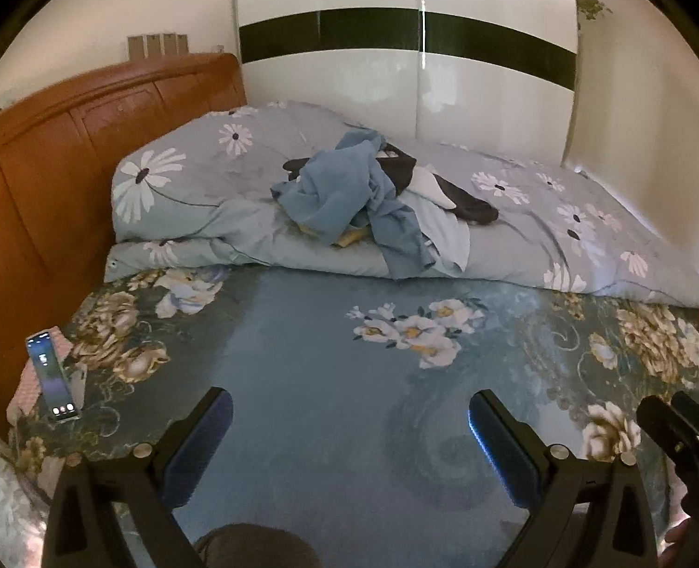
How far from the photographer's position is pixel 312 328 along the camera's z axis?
449 mm

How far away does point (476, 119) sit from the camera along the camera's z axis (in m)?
1.39

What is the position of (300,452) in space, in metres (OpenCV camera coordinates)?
(-0.060, 0.202, 0.295)

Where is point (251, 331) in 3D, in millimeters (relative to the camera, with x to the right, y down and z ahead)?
(-163, 77, 447)

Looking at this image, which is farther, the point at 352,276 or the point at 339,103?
the point at 339,103

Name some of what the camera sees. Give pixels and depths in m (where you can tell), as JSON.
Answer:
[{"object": "phone", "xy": [50, 379]}, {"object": "blue floral bedspread", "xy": [306, 360], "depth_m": 0.403}, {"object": "rolled floral quilt", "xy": [552, 230], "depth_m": 0.544}, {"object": "wooden headboard", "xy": [41, 174]}, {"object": "knee", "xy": [254, 555]}]

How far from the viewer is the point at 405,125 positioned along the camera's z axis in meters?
1.50

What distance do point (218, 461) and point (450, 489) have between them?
28.5 centimetres

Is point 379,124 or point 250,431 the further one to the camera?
point 379,124

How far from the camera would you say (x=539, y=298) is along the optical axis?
0.47m

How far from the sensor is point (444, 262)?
49.5cm

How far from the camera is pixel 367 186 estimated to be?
0.47 meters

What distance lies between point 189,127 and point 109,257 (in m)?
0.46

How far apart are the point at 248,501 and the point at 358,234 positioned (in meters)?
0.47

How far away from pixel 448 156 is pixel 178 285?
1.08 m

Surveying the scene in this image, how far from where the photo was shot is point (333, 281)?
53.5cm

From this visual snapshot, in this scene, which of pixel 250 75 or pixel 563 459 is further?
pixel 250 75

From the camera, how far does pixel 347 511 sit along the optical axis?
23.7 centimetres
